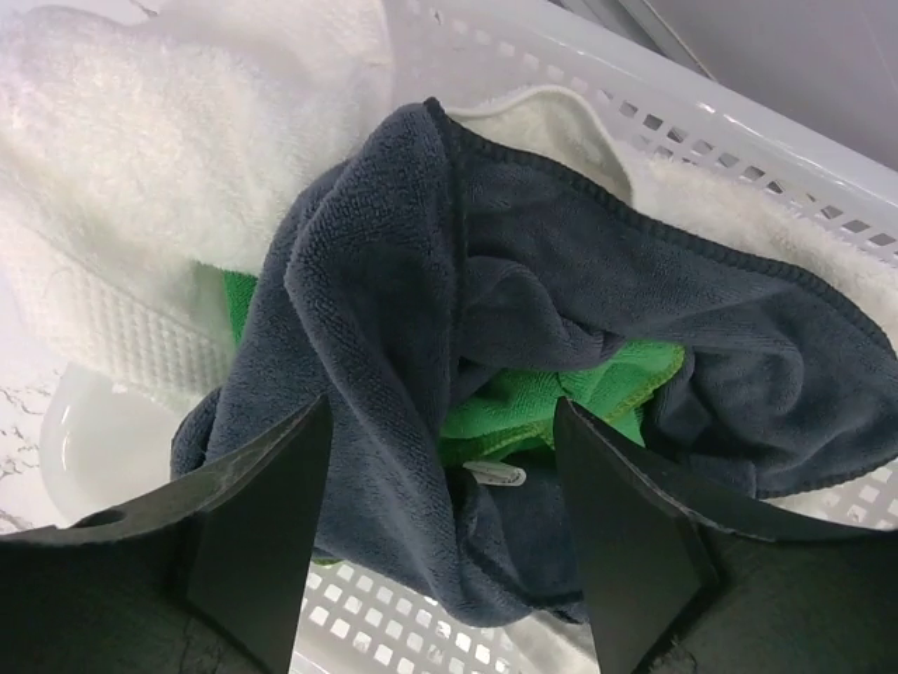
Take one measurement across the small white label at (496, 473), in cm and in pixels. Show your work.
Actual size ≈ 2.2 cm
Opposite edges: (471, 472), (526, 476)
Size in pixels = √((526 - 471)² + (476 - 472)²) = 55 px
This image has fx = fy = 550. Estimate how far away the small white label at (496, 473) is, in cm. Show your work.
Depth = focal length × actual size / size in pixels = 550 × 2.2 / 55 = 22.0 cm
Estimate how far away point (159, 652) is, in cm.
6.7
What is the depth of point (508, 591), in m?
0.21
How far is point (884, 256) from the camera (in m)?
0.20
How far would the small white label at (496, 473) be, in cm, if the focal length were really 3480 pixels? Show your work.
Depth = focal length × actual size / size in pixels = 3480 × 2.2 / 55 = 139.2 cm
